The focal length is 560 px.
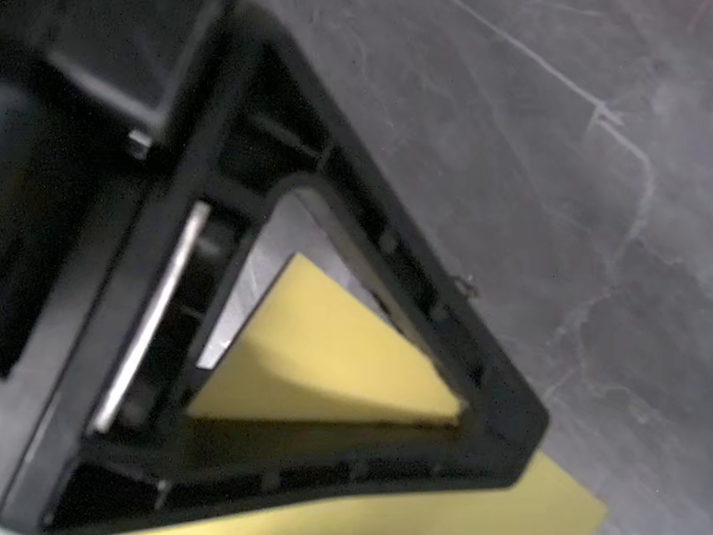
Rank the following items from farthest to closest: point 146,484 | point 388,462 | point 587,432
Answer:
point 587,432 > point 388,462 > point 146,484

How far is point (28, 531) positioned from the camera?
0.06m

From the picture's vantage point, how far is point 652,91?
195mm

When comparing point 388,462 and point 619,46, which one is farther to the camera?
point 619,46

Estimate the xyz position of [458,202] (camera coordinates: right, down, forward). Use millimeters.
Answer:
(32, -20, 194)

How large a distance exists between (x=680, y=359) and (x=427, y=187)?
0.09 meters

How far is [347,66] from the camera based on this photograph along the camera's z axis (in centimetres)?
19.6

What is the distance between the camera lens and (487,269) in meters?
0.19

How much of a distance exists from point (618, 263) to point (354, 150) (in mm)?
146

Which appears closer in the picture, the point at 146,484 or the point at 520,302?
the point at 146,484

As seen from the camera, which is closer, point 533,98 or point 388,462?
point 388,462

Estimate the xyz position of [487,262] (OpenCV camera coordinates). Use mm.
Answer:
(42, -1, 193)

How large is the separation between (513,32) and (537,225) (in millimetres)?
60

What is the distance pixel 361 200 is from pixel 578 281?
0.441 ft

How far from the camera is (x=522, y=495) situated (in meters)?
0.11

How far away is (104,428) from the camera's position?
0.06m

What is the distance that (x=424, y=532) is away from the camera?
0.10m

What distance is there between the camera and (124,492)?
0.07 metres

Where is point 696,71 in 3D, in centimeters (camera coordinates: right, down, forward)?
(10.4, -5.7, 19.5)

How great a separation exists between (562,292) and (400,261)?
0.12m

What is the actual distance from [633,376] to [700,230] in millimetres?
47

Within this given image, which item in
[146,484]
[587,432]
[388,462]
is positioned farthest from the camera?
[587,432]

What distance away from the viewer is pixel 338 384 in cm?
9.2
